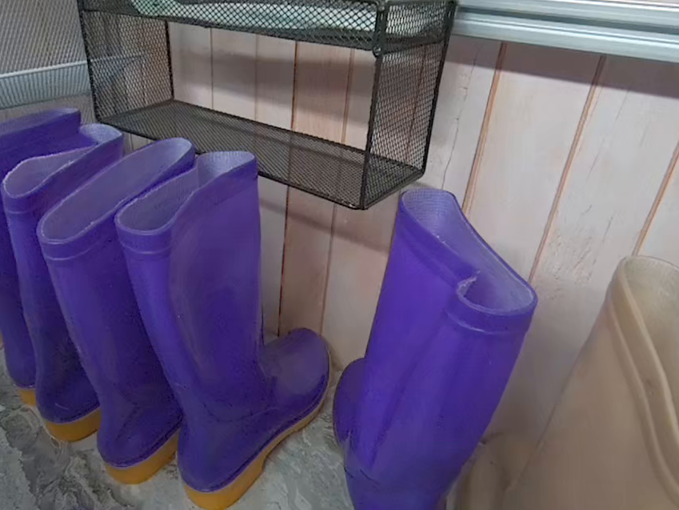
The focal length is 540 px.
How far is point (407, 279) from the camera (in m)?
0.356
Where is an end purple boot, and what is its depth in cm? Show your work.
Position in the image: (249, 391)
Opposite edges: (191, 169), (265, 458)
Apparent span = sqrt((265 - 191)^2 + (458 - 169)^2) = 298 px
Physical span: about 25.8 cm
Depth = focal length * physical span / apparent span = 540 * 25.8 / 298 = 46.8 cm
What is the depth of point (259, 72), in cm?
60.7
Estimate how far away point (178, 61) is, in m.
0.669
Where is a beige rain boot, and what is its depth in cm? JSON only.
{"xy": [653, 481], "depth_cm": 22.9}
